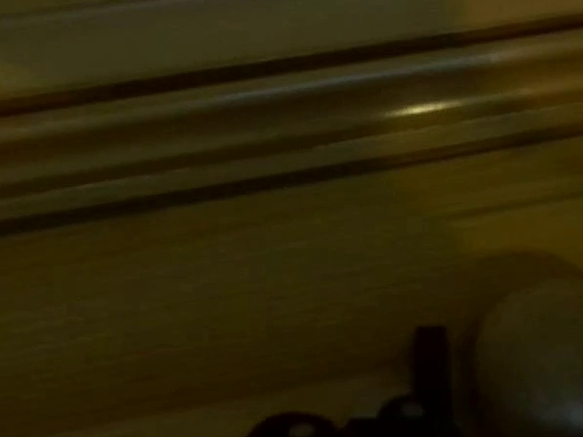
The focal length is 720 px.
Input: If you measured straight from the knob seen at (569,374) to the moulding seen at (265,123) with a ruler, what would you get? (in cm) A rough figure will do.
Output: Just about 11cm.
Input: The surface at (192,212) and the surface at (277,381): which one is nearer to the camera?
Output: Pretty sure it's the surface at (277,381).
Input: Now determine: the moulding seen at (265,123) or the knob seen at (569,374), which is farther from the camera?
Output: It's the moulding.
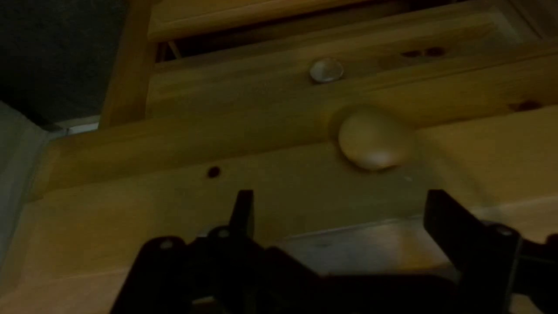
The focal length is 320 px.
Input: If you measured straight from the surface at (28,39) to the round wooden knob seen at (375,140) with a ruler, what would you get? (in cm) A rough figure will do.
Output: Just about 96cm.
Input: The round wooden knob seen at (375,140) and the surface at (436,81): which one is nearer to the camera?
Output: Pretty sure it's the round wooden knob seen at (375,140).
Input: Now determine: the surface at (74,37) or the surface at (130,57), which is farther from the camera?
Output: It's the surface at (74,37).
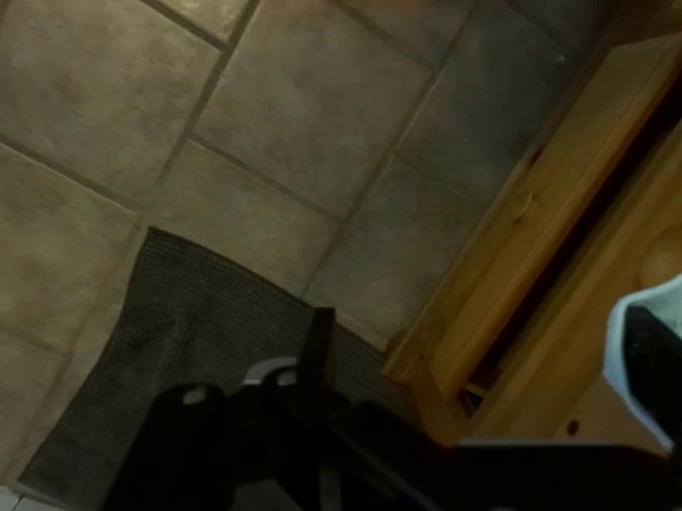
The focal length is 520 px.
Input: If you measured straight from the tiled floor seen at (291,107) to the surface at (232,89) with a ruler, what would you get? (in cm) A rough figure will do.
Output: Just about 10cm.
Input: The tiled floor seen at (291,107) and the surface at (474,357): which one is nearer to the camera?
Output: Pretty sure it's the surface at (474,357).
